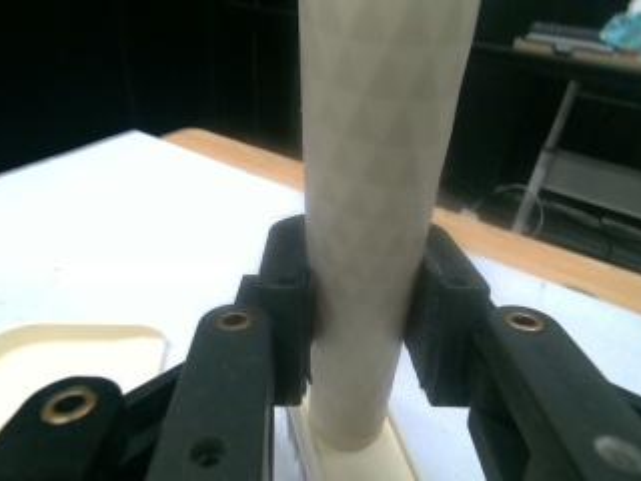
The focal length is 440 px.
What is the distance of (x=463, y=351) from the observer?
0.261 ft

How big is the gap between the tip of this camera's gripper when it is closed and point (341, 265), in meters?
0.032

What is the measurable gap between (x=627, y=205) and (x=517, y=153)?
0.392m

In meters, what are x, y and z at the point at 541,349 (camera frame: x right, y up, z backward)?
(0.033, -0.016, -0.064)

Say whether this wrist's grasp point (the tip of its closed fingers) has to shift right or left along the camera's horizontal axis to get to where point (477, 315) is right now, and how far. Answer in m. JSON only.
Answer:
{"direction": "right", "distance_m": 0.020}

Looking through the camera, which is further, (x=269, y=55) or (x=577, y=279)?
(x=269, y=55)

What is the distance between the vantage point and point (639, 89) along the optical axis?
0.888 meters

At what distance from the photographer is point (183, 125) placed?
148.5 centimetres

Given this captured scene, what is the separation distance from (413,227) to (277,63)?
1.431 meters

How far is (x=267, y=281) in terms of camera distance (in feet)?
0.257

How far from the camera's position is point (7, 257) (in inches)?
13.46

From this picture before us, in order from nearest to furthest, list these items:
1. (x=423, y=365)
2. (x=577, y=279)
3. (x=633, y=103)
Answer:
1. (x=423, y=365)
2. (x=577, y=279)
3. (x=633, y=103)

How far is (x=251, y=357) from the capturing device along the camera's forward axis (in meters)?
0.063

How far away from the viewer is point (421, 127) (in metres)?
0.065

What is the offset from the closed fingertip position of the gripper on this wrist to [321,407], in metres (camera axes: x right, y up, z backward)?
(-0.008, -0.039, -0.007)

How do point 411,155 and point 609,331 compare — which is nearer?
point 411,155

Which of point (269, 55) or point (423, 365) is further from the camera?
point (269, 55)

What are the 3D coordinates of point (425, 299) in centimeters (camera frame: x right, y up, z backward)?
(2.0, -1.1, -8.3)

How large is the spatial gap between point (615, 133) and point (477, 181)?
50.2 cm

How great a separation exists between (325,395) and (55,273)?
0.982 ft

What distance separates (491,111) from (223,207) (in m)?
1.463

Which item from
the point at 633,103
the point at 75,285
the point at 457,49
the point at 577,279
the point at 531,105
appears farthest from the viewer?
the point at 531,105

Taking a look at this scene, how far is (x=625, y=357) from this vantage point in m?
0.301

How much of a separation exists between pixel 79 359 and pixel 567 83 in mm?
1559

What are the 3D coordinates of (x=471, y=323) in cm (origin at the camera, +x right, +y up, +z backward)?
(2.7, -1.5, -7.8)

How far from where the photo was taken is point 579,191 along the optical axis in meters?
1.501

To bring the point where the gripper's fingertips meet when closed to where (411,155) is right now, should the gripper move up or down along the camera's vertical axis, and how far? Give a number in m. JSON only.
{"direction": "up", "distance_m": 0.020}
